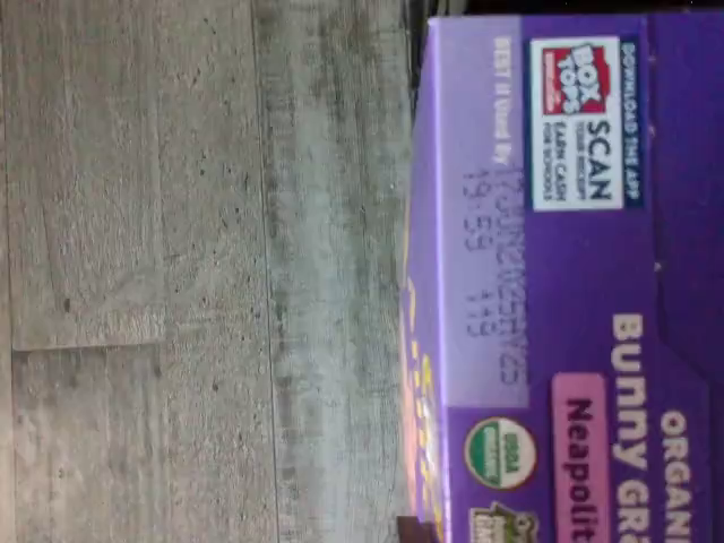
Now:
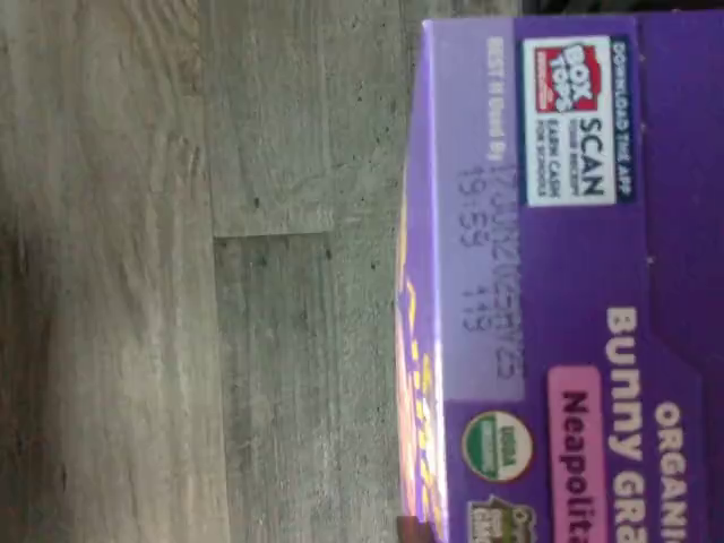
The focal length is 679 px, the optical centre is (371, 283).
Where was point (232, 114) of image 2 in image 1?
[40, 194]
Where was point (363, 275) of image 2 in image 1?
[202, 399]
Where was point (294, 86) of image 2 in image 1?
[119, 157]
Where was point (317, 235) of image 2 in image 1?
[143, 347]
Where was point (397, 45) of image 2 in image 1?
[251, 104]
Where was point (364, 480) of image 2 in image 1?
out of view
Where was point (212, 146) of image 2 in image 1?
[13, 234]
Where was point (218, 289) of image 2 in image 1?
[16, 416]
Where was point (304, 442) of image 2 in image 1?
out of view
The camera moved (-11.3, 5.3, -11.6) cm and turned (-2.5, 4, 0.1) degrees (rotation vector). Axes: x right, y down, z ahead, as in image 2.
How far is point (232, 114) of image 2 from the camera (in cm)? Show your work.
In image 1: (40, 194)
Lens distortion: small
Corrected for the turn = (40, 194) rotated by (2.5, -4, -0.1) degrees = (-24, 160)
Shift in x = -24 − 232 = -256 px
Pixels from centre = -24 − 371 = -395 px
Depth = (focal length × move right − pixels from centre × move ahead) / shift = (679 × (-11.3) − (-395) × (-11.6)) / (-256) = (-7672.7 − 4582) / (-256) = -12254.7 / (-256) = 47.9 cm
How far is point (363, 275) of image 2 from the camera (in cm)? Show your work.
In image 1: (202, 399)
Lens distortion: small
Corrected for the turn = (202, 399) rotated by (2.5, -4, -0.1) degrees = (152, 371)
Shift in x = 152 − 363 = -211 px
Pixels from centre = 152 − 371 = -219 px
Depth = (focal length × move right − pixels from centre × move ahead) / shift = (679 × (-11.3) − (-219) × (-11.6)) / (-211) = (-7672.7 − 2540.4) / (-211) = -10213.1 / (-211) = 48.4 cm
